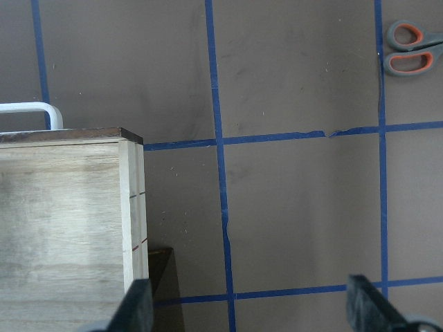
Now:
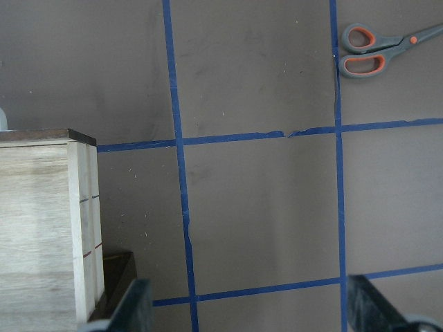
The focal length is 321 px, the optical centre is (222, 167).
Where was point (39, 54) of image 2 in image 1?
[88, 57]
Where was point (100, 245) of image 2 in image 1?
[145, 240]
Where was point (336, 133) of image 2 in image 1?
[380, 133]
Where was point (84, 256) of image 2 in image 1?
[133, 249]
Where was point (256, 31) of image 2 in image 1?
[298, 30]
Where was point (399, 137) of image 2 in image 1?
out of view
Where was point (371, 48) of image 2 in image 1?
[418, 45]
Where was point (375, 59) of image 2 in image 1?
[422, 57]
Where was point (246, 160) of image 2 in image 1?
[286, 160]
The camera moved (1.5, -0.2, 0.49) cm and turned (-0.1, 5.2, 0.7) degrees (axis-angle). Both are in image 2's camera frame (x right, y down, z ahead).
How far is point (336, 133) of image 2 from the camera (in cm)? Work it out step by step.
In image 1: (380, 133)
Lens distortion: small
With the camera's turn undone = (380, 133) rotated by (0.1, -5.2, -0.7) degrees = (345, 132)
Shift in x = 345 - 336 = 9 px, too small to triangulate
Depth by eye ≈ 48.7 cm
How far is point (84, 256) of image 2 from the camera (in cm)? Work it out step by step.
In image 1: (133, 249)
Lens distortion: small
With the camera's turn undone = (133, 249) rotated by (0.1, -5.2, -0.7) degrees = (102, 252)
Shift in x = 102 - 84 = 18 px
Pixels from centre = 102 - 222 = -120 px
Depth = (focal length × move right - pixels from centre × move ahead) / shift = (321 × 1.5 - (-120) × 0.49) / 18 = (481.5 - (-58.8)) / 18 = 540.3 / 18 = 30.0 cm
